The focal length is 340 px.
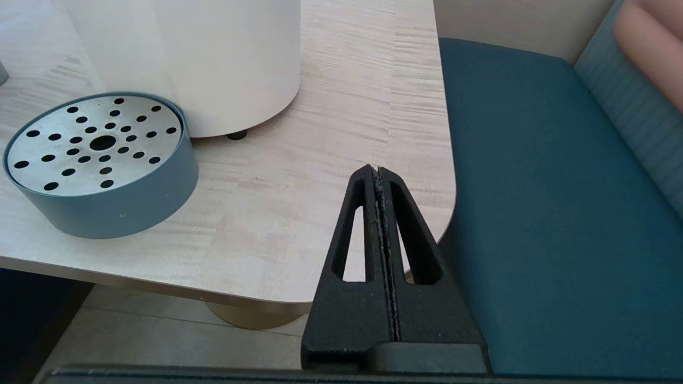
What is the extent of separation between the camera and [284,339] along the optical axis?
94.6cm

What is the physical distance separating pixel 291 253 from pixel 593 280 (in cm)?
59.6

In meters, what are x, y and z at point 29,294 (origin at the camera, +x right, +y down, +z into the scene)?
(-0.763, 0.245, 0.828)

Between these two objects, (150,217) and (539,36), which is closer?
(150,217)

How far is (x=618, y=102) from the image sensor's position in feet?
3.05

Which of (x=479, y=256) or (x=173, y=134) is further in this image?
(x=479, y=256)

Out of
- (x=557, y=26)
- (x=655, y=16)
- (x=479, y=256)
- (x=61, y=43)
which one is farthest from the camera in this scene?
(x=557, y=26)

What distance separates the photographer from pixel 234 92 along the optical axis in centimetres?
29.5

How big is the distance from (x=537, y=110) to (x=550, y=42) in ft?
1.49

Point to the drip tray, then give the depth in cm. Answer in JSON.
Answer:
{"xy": [102, 160], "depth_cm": 24.5}

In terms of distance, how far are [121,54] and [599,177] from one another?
903 millimetres

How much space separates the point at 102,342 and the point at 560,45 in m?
1.70

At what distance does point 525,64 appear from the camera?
1074 millimetres

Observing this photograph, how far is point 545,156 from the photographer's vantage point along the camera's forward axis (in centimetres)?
80.2

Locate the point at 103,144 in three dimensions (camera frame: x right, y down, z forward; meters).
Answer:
(-0.183, -0.038, 0.260)

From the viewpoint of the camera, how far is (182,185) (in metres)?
0.27

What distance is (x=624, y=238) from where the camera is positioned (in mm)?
662

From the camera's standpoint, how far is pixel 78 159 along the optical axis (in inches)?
9.48
